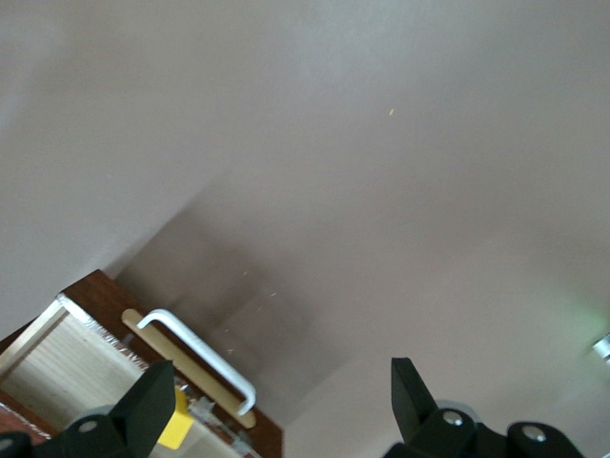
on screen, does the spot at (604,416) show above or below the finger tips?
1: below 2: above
1: below
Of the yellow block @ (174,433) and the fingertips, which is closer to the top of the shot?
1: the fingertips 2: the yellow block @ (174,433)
1: the fingertips
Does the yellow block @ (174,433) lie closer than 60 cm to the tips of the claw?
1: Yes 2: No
1: Yes
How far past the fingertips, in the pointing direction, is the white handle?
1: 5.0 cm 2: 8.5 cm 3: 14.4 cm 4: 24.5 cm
4: 24.5 cm
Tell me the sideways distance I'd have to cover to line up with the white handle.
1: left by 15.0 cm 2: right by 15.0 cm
1: left by 15.0 cm
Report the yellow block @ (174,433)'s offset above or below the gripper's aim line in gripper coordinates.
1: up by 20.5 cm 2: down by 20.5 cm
2: down by 20.5 cm
